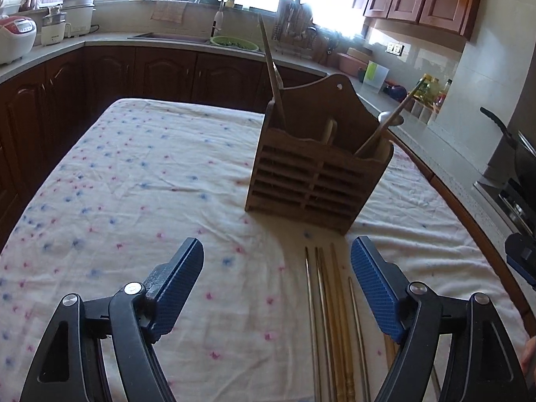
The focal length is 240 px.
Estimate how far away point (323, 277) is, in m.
0.25
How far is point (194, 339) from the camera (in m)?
0.16
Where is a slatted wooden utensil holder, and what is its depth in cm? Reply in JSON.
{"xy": [309, 176], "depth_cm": 26.9}
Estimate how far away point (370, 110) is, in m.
0.85
